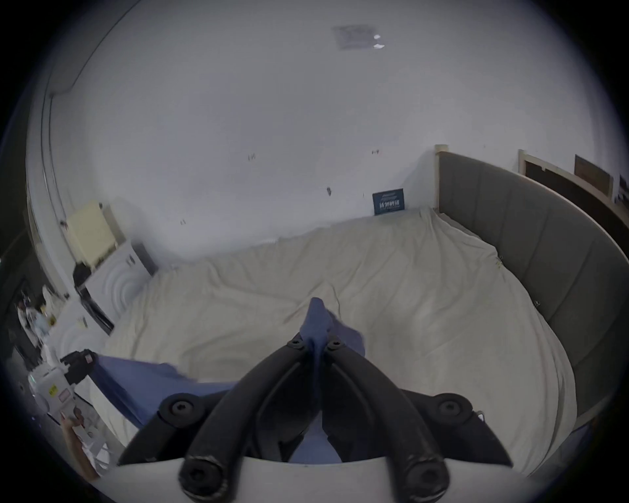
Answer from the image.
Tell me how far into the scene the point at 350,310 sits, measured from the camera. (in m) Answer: 0.494 metres.
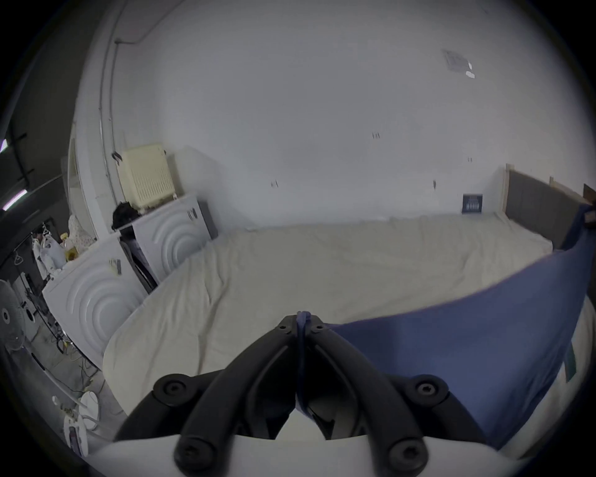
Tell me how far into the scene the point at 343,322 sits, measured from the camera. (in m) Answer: 0.396 metres.
